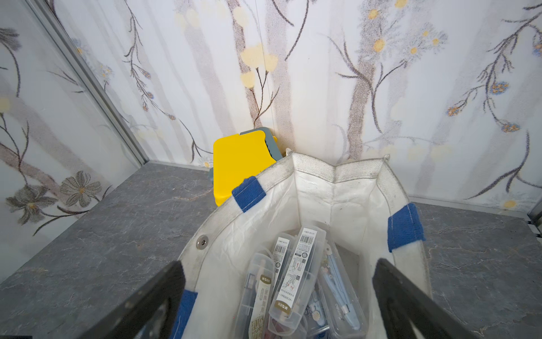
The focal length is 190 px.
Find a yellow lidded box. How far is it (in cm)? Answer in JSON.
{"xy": [240, 164], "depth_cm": 42.9}
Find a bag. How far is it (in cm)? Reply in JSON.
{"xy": [337, 188], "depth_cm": 26.5}
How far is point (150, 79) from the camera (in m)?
0.567
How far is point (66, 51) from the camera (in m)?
0.558
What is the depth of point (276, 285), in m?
0.276
